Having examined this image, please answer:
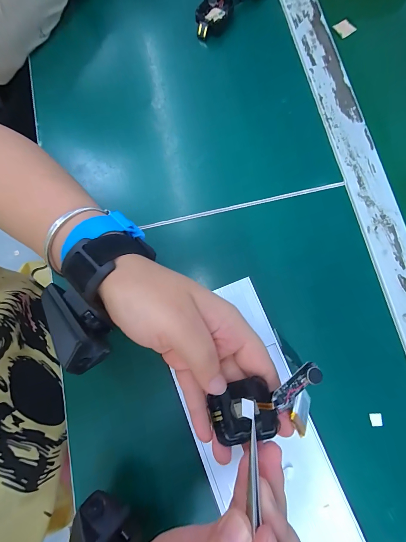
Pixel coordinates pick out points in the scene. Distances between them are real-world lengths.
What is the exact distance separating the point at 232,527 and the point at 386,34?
1.573ft

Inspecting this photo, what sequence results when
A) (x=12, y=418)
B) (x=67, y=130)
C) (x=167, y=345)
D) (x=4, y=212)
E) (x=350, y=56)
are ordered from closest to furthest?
(x=167, y=345) → (x=4, y=212) → (x=12, y=418) → (x=350, y=56) → (x=67, y=130)

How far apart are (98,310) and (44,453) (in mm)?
153

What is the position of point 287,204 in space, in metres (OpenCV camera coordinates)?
(0.084, -0.066, 0.249)

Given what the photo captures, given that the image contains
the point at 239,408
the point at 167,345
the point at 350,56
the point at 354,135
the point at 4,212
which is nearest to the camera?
the point at 167,345

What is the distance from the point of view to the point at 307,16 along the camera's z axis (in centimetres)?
28.5

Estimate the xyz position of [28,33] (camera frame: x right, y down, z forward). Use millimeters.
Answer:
(-190, -259, 274)

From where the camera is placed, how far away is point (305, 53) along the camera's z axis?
279mm

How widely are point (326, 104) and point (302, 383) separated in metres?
0.277

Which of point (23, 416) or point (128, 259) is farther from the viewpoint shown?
point (23, 416)

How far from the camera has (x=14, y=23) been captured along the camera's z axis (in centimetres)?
26.3

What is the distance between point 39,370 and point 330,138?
1.260ft

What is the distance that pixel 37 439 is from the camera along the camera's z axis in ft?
0.719

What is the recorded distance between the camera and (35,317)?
28.1 centimetres

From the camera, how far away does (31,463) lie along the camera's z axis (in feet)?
0.668

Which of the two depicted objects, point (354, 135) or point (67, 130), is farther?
point (67, 130)

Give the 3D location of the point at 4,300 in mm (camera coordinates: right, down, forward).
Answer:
(-187, 28, 237)

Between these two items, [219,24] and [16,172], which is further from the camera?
[219,24]

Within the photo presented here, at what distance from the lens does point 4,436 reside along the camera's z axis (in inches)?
8.12

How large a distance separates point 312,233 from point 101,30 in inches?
14.50

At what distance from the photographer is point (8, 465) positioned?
192 millimetres

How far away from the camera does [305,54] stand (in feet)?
0.916

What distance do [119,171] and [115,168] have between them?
0.011 metres
